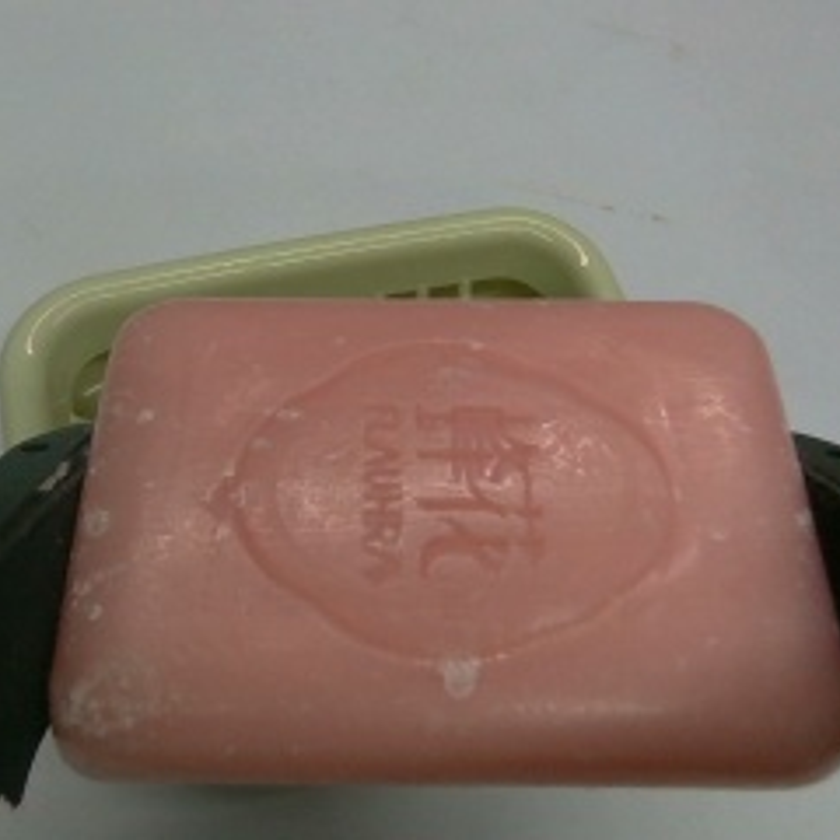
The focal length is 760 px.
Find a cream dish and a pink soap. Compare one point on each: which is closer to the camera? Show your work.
Cream dish: at (306, 278), depth ≈ 15.3 cm
Pink soap: at (453, 540), depth ≈ 6.4 cm
Depths: 6.4 < 15.3
Closer to the camera: pink soap
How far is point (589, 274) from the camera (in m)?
0.155
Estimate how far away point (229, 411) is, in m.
0.070
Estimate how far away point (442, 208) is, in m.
0.202
